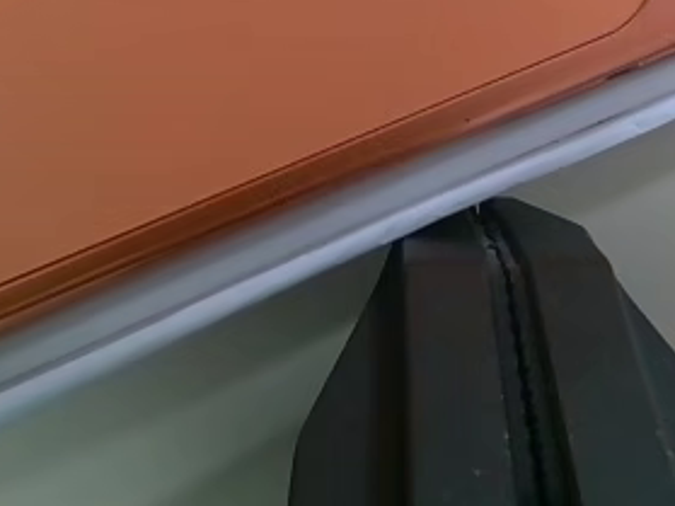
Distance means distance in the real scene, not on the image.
How far from the spot at [649, 76] is the spot at [139, 156]? Round it.
roughly 5 centimeters
From the spot at [209, 71], how far is the spot at [639, 352]? Round it.
roughly 4 centimeters
For my depth test, please say which of the spot at [644, 255] and the spot at [85, 209] is the farther object.
the spot at [644, 255]
Please estimate how far the spot at [85, 209] lies from the spot at [644, 255]. Round it.
roughly 6 centimeters
How far away does the spot at [139, 156] sit from the point where this was shot? Round it.
roughly 8 centimeters
How far off is the spot at [649, 76] from whoever took this picture? Round it.
roughly 9 centimeters
What distance separates the spot at [209, 71] from the camera? Round it.
roughly 8 centimeters
